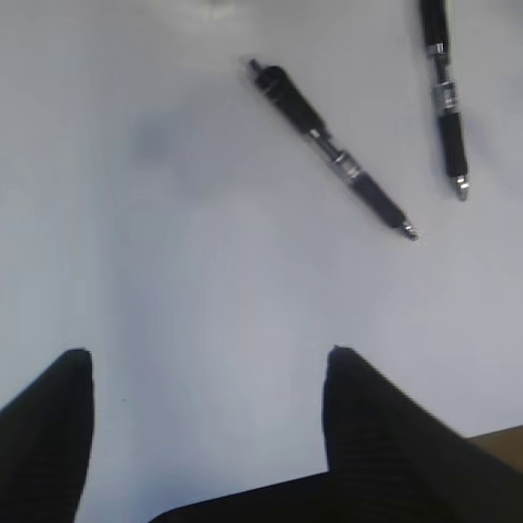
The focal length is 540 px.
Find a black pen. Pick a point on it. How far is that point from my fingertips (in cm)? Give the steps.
Where the fingertips would meet: at (209, 387), depth ~ 12.0 cm
Black pen: at (271, 79), depth ~ 29.8 cm
Ahead = object depth - fingertip depth = 29.8 - 12.0 = 17.8 cm
Right of the fingertips ~ 3.7 cm
Down from the fingertips ~ -12.3 cm
Straight-line distance = sqrt(ahead**2 + right**2 + down**2) = sqrt(17.8**2 + 3.7**2 + (-12.3)**2) = 22.0 cm
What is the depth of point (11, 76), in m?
0.269
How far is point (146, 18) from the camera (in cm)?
28.5
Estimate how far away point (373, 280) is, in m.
0.328
